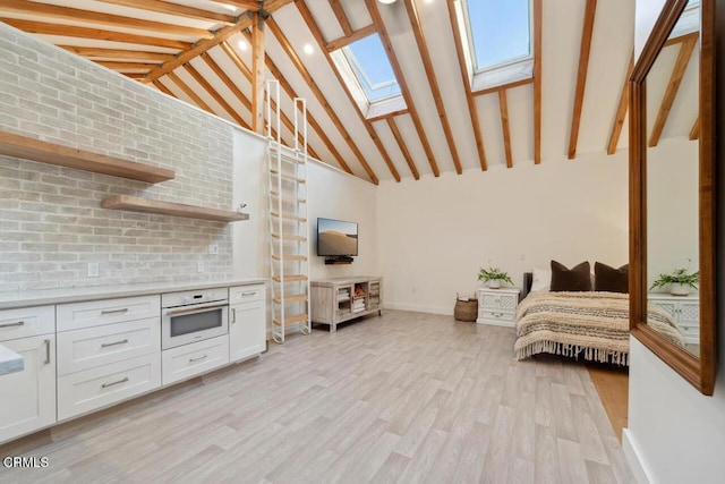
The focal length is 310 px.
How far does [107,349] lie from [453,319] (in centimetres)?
467

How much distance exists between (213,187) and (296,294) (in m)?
1.86

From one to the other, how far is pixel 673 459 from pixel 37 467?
117 inches

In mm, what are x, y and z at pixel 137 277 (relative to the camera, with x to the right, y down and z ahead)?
(-1921, 300, 2654)

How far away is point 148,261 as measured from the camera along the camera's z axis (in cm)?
274

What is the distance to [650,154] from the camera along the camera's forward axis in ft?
5.15

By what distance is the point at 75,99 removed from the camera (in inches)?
92.7

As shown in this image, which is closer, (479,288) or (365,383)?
(365,383)

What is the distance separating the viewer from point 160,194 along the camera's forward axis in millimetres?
2850

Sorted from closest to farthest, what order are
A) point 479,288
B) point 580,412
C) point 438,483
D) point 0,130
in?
point 438,483
point 0,130
point 580,412
point 479,288

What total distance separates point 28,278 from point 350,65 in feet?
14.2

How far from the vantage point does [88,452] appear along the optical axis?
5.78ft

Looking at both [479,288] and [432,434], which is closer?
[432,434]

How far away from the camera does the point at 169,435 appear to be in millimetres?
1932

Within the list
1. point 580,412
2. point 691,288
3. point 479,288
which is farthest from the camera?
point 479,288

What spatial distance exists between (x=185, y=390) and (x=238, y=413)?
0.67 m

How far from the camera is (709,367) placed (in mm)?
930

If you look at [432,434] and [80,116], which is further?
[80,116]

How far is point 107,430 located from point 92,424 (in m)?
0.15

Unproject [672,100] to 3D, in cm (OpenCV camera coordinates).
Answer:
(137, -62, 137)

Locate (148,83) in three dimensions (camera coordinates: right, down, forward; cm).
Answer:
(-379, -281, 551)

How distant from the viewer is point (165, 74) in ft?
17.1

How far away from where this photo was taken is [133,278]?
2.62 m
